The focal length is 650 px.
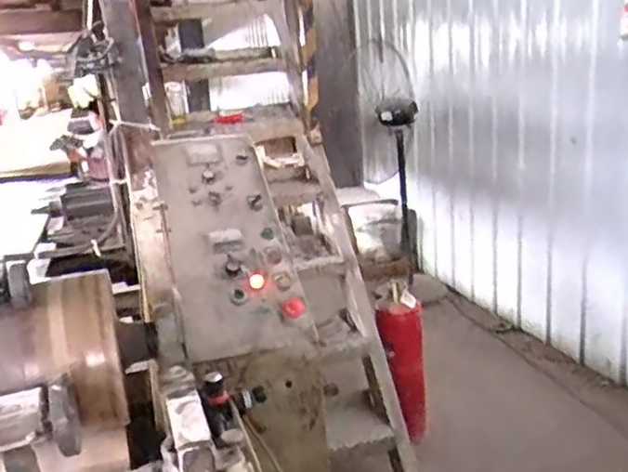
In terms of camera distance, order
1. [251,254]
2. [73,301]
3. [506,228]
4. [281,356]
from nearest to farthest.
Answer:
[73,301]
[281,356]
[251,254]
[506,228]

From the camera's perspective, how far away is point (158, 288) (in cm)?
114.4

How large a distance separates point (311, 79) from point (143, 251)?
1.242 m

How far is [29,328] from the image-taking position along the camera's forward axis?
869mm

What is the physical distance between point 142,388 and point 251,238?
36.6cm

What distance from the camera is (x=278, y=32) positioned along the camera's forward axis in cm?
235.8

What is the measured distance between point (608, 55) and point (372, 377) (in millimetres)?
1280

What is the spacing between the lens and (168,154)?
141.9cm

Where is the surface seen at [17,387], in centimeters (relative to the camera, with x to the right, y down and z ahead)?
(-39.1, 20.0, 86.1)

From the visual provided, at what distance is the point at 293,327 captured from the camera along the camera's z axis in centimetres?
118.6

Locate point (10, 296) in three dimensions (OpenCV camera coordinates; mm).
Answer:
(-400, 80, 862)

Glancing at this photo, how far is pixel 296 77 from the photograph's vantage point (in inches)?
88.93

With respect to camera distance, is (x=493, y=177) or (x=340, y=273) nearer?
(x=340, y=273)

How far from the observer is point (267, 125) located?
7.561 feet

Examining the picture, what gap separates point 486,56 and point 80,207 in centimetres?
177.1

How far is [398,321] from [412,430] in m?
0.346

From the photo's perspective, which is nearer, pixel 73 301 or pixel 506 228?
pixel 73 301

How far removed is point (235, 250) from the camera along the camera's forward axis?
1.313 m

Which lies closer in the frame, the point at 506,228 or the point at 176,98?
the point at 176,98

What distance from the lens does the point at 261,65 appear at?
7.860ft

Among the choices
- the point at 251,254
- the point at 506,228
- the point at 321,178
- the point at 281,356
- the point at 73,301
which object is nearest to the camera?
the point at 73,301

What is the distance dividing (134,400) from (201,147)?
57.5cm

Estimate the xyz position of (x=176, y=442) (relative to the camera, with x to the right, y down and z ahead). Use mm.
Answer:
(-174, 260, 825)
